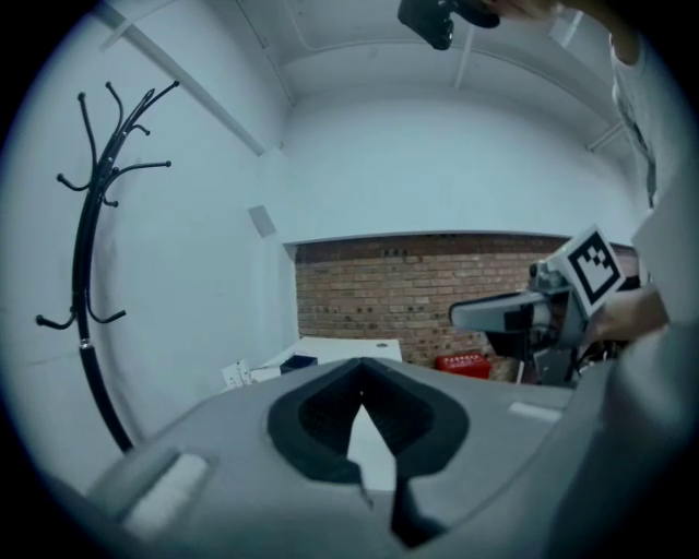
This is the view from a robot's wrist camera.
Measured in 3D, the distance from the spot at (277, 321) to the spot at (273, 234) is 0.609 meters.
Along the camera's viewing axis, the spot at (465, 159) is 0.913 meters out.
Straight-line distance, the spot at (359, 249) to the spot at (289, 151): 1.054 meters.
From the look of it, the spot at (277, 321) is 1.031 meters from the camera.
The camera sees the spot at (289, 151) at a depth of 1.143 meters.
From the look of it, the spot at (359, 249) is 1.176 meters from the camera.
The range from the camera to the spot at (273, 234) is 1.069 meters.
